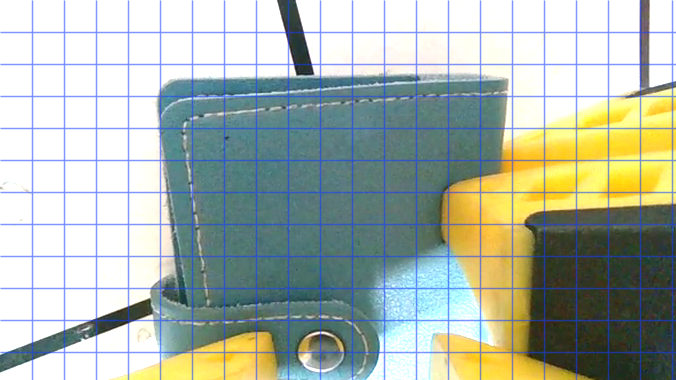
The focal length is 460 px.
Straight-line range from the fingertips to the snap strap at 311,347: 0.8 centimeters.
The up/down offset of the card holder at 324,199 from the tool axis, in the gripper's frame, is 3.0 centimeters up.
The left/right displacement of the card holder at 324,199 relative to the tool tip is 0.5 centimeters to the left.
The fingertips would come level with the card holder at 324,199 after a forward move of 1.1 centimeters.
